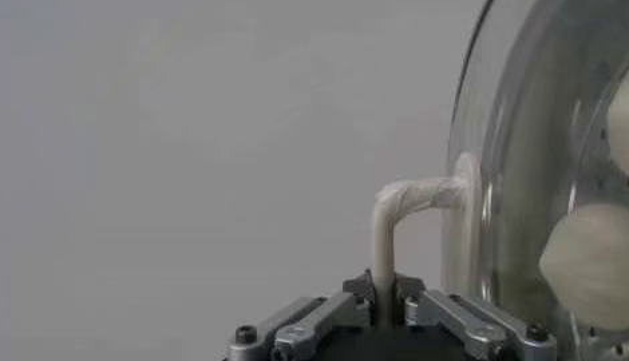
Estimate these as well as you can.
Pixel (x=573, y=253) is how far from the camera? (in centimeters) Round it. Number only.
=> 24
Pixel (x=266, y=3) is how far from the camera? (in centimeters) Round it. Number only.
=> 48
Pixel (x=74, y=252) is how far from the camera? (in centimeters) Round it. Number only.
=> 47
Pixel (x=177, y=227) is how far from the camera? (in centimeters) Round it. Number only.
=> 47
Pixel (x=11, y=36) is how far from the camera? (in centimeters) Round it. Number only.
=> 47
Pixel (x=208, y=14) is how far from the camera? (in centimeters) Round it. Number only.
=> 48
